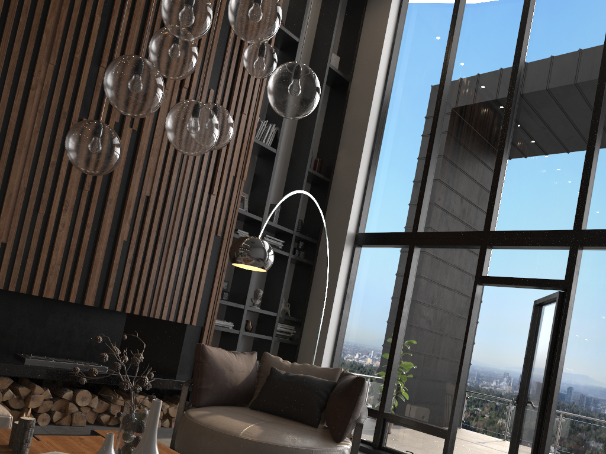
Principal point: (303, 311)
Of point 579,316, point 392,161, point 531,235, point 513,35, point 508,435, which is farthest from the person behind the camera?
point 508,435

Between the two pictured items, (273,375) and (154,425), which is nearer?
(154,425)

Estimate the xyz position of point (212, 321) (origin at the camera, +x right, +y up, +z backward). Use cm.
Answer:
(-95, -11, -540)

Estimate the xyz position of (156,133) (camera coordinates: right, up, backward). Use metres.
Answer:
(-1.35, 1.64, -4.76)

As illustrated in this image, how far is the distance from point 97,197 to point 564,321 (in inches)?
166

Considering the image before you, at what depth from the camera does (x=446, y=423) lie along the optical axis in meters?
5.30

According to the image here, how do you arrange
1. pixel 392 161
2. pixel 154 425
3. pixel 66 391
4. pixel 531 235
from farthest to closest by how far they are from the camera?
pixel 392 161, pixel 531 235, pixel 66 391, pixel 154 425

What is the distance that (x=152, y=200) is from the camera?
4.78 m

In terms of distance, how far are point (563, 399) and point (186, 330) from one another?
3.59m

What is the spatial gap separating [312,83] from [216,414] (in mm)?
2447

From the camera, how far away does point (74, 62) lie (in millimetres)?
4192

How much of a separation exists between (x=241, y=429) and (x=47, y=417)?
176 centimetres

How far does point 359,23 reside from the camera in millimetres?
6803

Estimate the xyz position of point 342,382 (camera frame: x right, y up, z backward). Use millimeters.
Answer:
(309, -562, -4063)

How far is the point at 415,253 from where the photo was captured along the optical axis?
19.2 ft

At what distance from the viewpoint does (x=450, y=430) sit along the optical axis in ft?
16.9

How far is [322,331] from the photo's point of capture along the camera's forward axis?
6343 mm

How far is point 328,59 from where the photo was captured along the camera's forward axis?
6.43 meters

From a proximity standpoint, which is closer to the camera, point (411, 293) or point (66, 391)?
point (66, 391)

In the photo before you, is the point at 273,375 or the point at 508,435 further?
the point at 508,435

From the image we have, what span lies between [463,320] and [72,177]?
3.92 meters

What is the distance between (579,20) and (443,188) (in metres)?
2.00

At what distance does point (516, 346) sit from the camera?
22.2 metres
